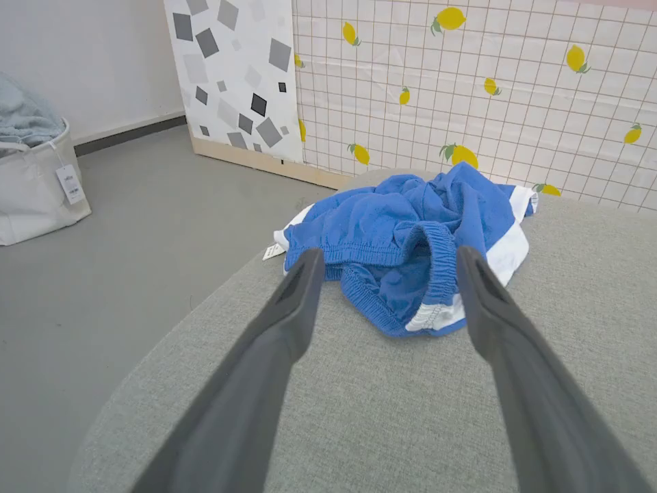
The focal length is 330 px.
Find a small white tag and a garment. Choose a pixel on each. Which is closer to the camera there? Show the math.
Small white tag: at (71, 185), depth ~ 100.6 cm
Garment: at (391, 228), depth ~ 29.5 cm
Depths: 29.5 < 100.6
Closer: garment
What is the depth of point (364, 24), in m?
0.92
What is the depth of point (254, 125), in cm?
125.7
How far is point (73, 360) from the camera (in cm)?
64.7
